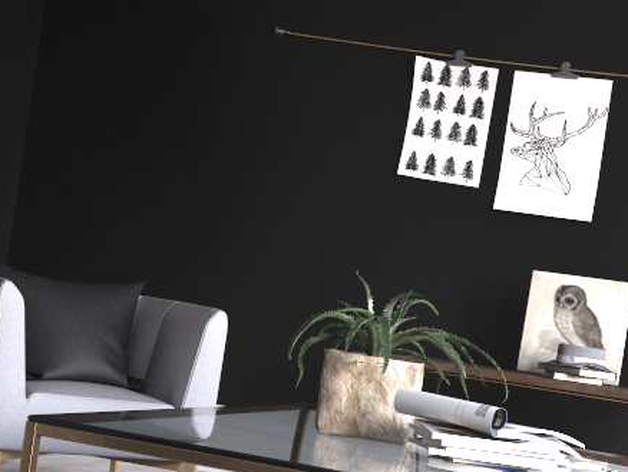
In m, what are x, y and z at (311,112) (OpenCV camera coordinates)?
(0.00, -0.59, 6.20)

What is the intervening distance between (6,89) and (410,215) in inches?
84.4

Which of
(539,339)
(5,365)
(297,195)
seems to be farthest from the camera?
(297,195)

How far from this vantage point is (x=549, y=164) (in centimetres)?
575

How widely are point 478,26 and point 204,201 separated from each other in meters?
1.58

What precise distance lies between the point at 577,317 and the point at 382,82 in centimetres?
153

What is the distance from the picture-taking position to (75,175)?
662cm

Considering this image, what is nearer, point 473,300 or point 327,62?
point 473,300

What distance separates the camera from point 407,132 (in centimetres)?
600

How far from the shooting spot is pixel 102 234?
6533 mm

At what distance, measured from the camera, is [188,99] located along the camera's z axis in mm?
6441

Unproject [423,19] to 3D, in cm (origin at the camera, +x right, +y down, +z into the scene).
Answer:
(52, -101, 604)

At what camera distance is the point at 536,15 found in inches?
230

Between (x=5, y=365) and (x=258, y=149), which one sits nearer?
(x=5, y=365)

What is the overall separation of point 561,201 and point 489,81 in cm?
66

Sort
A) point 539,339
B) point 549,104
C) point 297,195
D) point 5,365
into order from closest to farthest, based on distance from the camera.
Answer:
point 5,365 < point 539,339 < point 549,104 < point 297,195

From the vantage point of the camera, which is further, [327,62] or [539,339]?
[327,62]

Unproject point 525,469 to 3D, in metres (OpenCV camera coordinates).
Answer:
(0.44, 0.49, 2.60)

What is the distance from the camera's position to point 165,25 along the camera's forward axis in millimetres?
6526

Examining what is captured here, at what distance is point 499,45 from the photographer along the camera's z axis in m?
5.90

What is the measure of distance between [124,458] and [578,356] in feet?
5.89

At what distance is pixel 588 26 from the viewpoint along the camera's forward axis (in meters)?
5.76

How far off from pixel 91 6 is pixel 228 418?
4.13 metres
